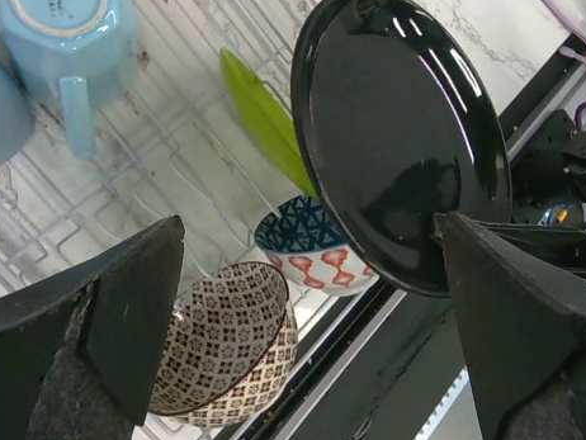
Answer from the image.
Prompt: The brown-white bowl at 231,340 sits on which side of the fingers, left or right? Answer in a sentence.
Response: Relative to my fingers, the brown-white bowl at 231,340 is on my left.

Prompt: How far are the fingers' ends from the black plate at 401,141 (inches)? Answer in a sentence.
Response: Measured from the fingertips, the black plate at 401,141 is 4.4 in away.

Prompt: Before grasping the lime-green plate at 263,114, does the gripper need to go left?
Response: yes

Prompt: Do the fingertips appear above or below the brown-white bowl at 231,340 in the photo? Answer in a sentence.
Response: In the photo, the fingertips are above the brown-white bowl at 231,340.

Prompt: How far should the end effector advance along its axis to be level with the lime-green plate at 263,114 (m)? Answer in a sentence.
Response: Ignoring sideways offset, the lime-green plate at 263,114 is ahead of the fingertips along the approach axis by 0.138 m.

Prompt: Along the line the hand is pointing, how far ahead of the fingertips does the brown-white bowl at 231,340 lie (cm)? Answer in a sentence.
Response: The approach-axis offset between the TCP and the brown-white bowl at 231,340 is 5.3 cm.

